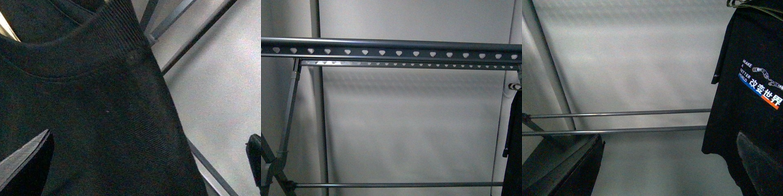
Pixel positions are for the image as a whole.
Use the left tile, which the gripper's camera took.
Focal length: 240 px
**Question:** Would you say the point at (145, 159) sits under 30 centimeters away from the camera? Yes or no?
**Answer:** Yes

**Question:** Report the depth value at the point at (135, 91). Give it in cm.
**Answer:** About 10.6 centimeters

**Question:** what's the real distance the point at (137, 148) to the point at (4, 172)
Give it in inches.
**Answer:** About 2.5 inches

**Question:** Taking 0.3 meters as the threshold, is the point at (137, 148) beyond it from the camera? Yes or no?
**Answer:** No

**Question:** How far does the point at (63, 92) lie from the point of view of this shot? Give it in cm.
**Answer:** About 13.2 centimeters

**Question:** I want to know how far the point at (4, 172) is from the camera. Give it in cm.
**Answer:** About 7.0 centimeters

